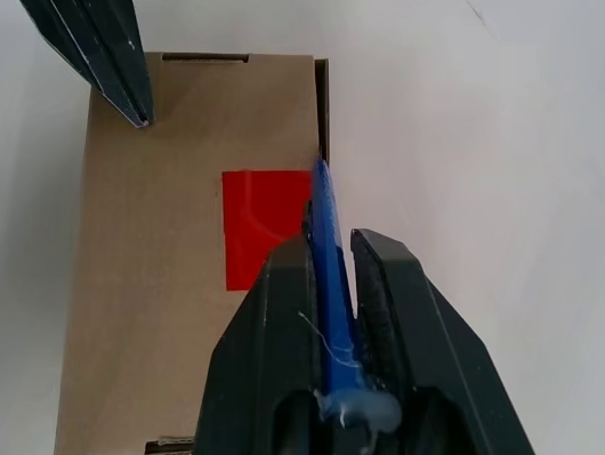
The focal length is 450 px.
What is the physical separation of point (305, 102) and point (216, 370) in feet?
0.392

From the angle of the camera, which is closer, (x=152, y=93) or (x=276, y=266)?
(x=276, y=266)

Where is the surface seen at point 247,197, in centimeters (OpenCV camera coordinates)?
(-1.9, -1.0, 15.0)

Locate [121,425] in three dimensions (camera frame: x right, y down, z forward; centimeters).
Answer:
(-5.1, 5.5, 12.7)

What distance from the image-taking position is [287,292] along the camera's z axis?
7.0 cm

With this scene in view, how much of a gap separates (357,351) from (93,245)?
10.5cm

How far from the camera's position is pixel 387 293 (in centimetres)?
6.9

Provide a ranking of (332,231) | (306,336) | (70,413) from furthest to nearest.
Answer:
1. (70,413)
2. (332,231)
3. (306,336)

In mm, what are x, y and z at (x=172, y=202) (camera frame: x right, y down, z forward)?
(-43, -8, 148)

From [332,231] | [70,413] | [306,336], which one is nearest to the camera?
[306,336]

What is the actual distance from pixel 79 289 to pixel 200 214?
0.042 meters

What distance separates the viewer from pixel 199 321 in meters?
0.136

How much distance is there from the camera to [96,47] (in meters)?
0.144

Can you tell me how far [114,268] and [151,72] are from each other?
0.075 metres

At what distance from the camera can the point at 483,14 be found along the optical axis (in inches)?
10.89

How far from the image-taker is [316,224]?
0.307 feet

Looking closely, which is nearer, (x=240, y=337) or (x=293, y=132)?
(x=240, y=337)

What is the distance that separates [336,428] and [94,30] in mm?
143

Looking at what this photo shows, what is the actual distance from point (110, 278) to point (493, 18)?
0.272 metres

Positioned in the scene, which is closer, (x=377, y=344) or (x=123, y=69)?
(x=377, y=344)

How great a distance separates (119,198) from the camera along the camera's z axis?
0.486 ft

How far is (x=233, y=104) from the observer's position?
0.161 m

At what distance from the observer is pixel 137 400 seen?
129 millimetres
